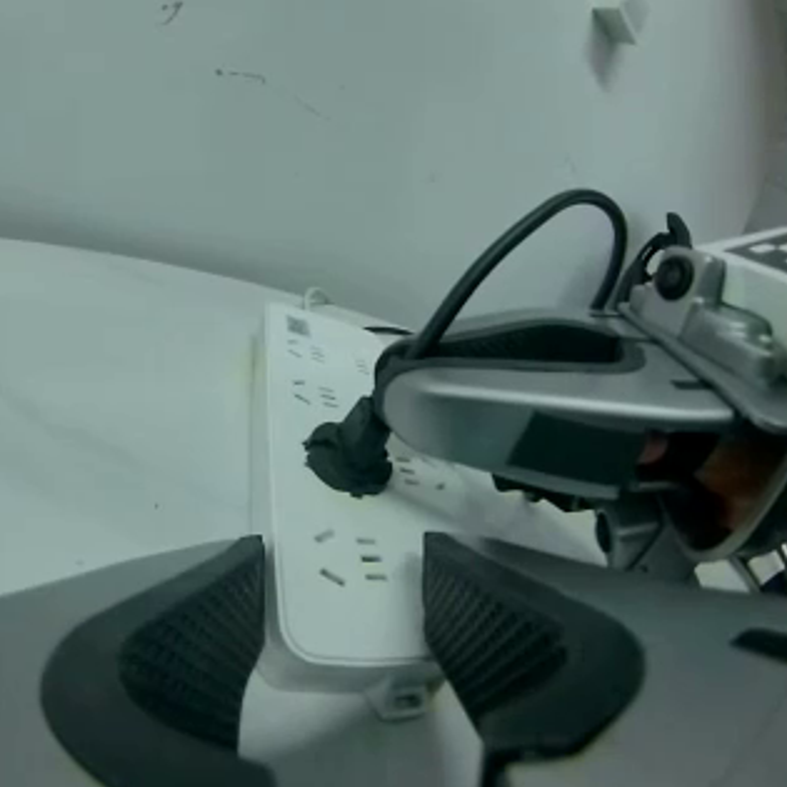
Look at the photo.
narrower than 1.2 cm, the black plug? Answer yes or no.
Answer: no
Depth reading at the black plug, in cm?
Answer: 12.0
